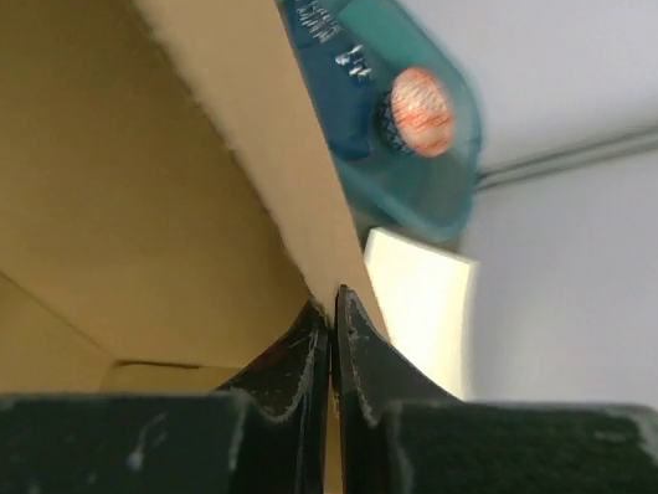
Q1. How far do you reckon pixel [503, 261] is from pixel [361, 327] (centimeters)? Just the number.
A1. 69.0

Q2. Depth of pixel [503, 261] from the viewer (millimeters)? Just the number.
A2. 747

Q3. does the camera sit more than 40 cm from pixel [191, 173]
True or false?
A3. false

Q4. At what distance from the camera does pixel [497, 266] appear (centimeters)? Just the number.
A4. 75.0

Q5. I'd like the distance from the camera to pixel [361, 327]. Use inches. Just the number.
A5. 4.3

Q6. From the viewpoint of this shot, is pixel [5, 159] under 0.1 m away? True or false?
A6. false

